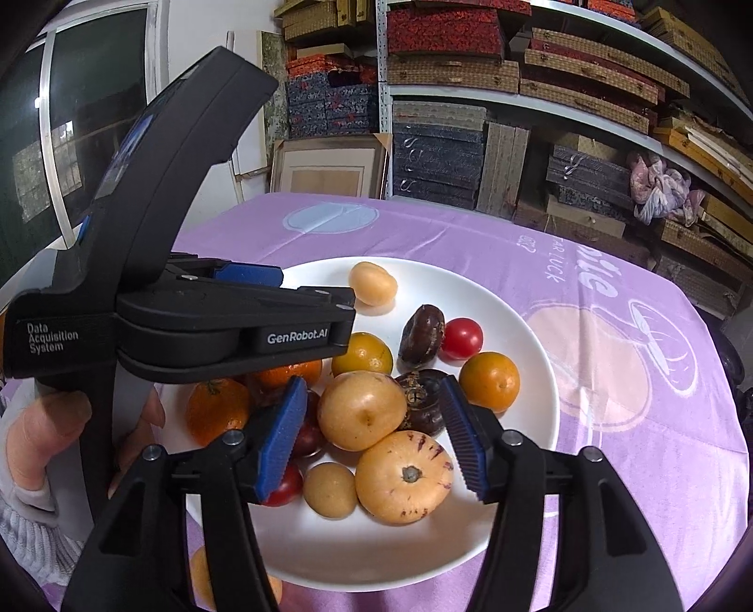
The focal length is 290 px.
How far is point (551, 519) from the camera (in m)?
0.11
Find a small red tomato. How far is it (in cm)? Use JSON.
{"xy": [464, 336], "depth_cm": 18.9}
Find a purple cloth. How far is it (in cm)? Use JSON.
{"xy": [610, 406], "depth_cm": 16.5}
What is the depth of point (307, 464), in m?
0.14
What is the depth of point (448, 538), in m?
0.10
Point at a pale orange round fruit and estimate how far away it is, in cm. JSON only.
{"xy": [490, 379], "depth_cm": 15.0}
